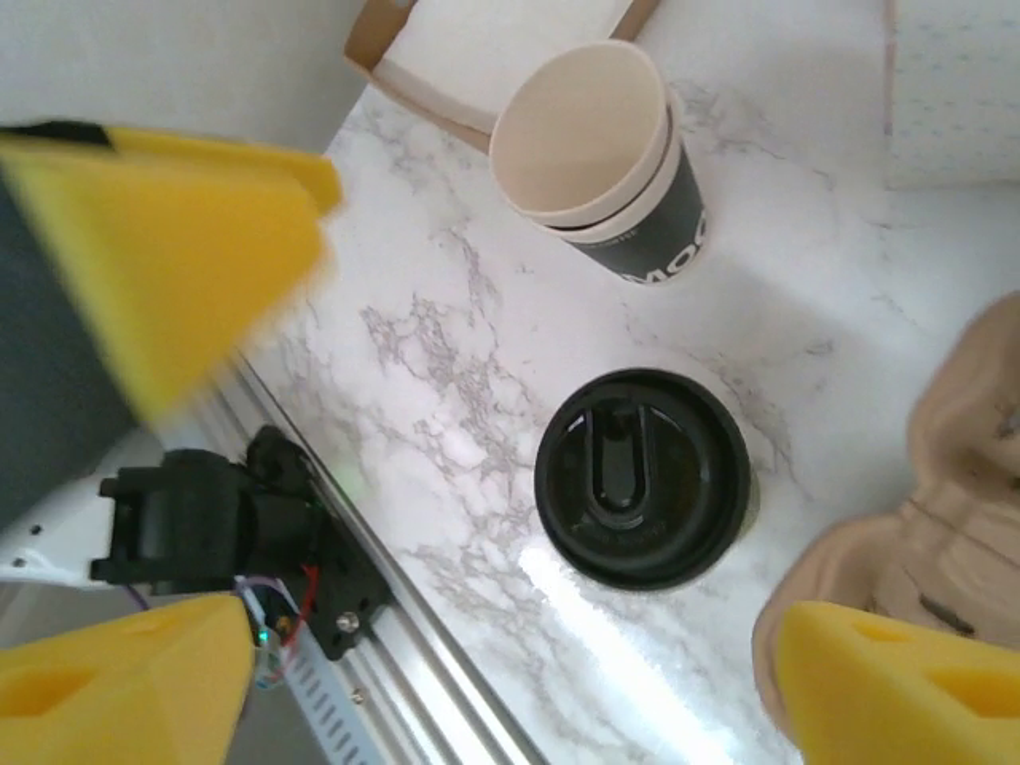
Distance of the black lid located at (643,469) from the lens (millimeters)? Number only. 236
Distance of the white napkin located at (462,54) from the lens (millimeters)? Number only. 489
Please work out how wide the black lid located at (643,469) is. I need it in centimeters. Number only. 8.3
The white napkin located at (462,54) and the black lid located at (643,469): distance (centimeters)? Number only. 39.6
